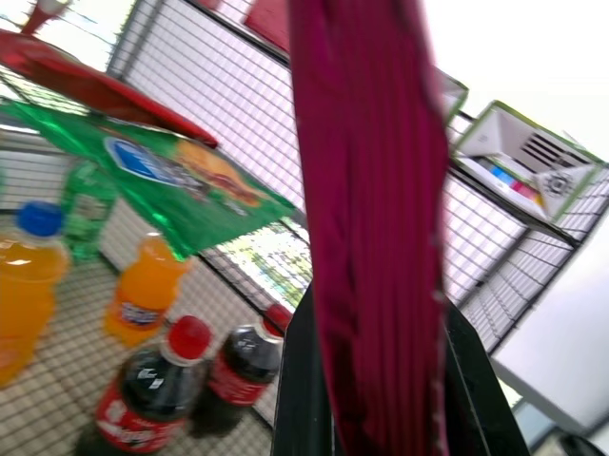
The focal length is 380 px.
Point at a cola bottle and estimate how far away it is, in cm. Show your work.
Pixel: (148, 399)
Edge pixels: (118, 375), (185, 417)
Size in the image = √((185 - 118)² + (417 - 375)²) = 79 px
Real size ≈ 6.8 cm
Depth = focal length · real size / size in the image = 380 · 6.8 / 79 = 32.7 cm
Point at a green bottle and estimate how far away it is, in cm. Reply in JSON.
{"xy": [89, 195], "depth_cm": 45.8}
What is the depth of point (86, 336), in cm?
41.8
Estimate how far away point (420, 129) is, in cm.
5.6
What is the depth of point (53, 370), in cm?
36.6
